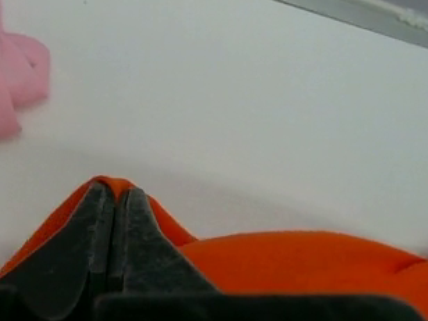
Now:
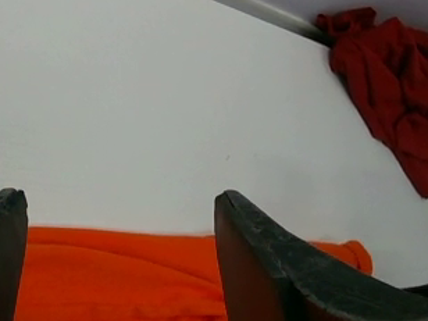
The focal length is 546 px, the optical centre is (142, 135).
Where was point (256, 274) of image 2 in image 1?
on the gripper
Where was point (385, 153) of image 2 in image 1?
out of view
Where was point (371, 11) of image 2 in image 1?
out of view
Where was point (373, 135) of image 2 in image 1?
out of view
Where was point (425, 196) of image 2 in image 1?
out of view
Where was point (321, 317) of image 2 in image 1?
on the gripper
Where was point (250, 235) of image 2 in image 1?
on the gripper
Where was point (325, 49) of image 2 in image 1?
out of view
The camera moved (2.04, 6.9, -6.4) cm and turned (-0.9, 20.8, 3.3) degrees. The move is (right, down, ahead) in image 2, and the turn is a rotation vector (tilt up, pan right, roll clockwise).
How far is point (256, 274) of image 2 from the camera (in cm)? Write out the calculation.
In image 1: it moves with the camera, so can't triangulate
Estimated depth ≈ 9.6 cm
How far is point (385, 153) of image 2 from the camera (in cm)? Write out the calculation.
In image 1: out of view, so can't triangulate
Estimated depth ≈ 75.9 cm
